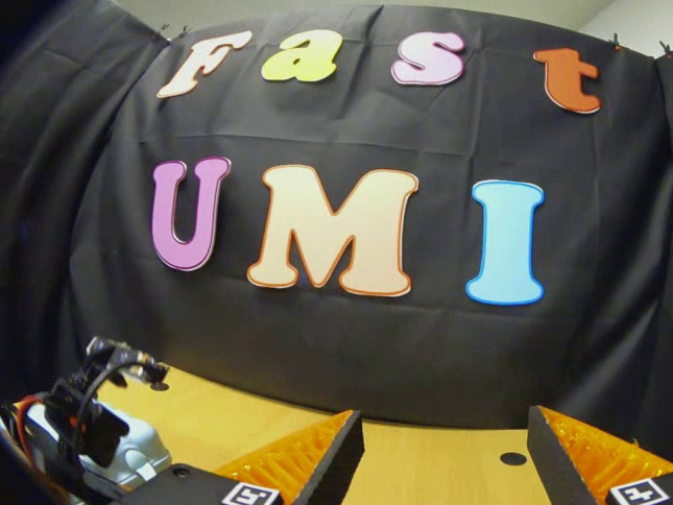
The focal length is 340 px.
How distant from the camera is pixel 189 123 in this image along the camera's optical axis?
0.882 metres

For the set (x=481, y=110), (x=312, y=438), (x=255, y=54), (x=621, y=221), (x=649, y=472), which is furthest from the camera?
(x=255, y=54)

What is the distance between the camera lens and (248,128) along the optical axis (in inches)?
32.65

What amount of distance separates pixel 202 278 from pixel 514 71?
3.314 feet

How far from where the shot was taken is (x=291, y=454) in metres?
0.111

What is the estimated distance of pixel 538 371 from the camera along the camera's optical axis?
61.6cm

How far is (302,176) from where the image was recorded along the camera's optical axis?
77.5 cm

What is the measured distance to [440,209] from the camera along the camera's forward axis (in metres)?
0.710

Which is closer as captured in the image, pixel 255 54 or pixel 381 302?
pixel 381 302

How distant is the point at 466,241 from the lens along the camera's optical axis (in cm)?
68.4

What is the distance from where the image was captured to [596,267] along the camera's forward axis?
1.939 feet

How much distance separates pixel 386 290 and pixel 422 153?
367mm

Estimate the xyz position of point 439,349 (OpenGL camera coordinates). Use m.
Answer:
(0.213, -0.237, -0.669)

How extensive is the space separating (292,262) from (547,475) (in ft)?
2.279

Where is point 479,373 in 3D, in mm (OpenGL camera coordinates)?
(299, -305, -644)

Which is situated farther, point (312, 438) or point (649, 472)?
point (312, 438)

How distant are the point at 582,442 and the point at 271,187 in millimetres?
787

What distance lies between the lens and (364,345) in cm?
70.8

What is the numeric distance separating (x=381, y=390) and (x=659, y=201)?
90.2cm

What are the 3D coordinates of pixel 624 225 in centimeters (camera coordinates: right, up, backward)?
(66.7, 8.4, -57.7)

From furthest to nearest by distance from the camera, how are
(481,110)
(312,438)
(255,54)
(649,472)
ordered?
(255,54)
(481,110)
(312,438)
(649,472)

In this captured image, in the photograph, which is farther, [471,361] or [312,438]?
[471,361]

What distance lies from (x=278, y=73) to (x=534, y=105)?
72.4 cm
